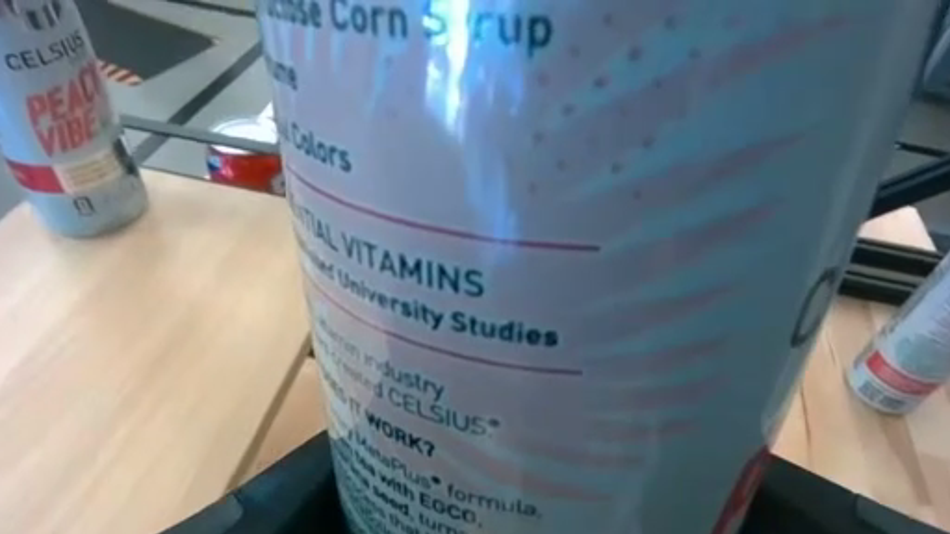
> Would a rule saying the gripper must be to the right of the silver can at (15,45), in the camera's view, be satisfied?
Yes
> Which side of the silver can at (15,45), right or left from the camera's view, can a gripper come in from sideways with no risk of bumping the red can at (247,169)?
Left
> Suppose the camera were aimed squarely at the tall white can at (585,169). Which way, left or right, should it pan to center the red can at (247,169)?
Left
